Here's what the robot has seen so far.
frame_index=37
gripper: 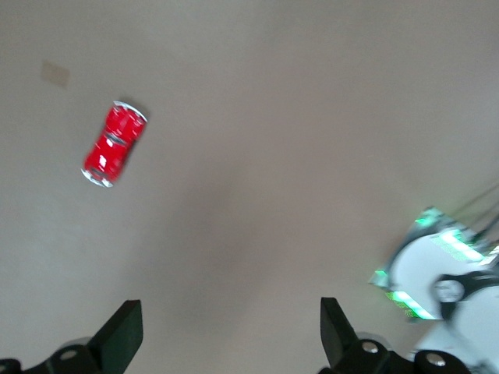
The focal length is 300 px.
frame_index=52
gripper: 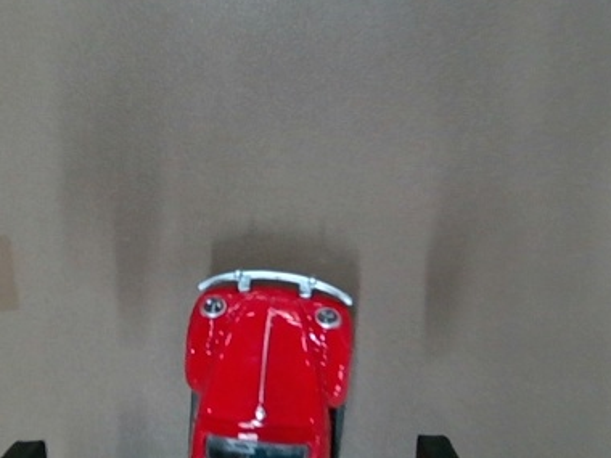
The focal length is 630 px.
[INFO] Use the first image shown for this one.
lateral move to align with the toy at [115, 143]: 16.7 cm to the left
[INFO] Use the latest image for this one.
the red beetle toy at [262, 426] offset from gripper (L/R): 0.7 cm to the right
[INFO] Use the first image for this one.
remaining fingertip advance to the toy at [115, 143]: 23.7 cm
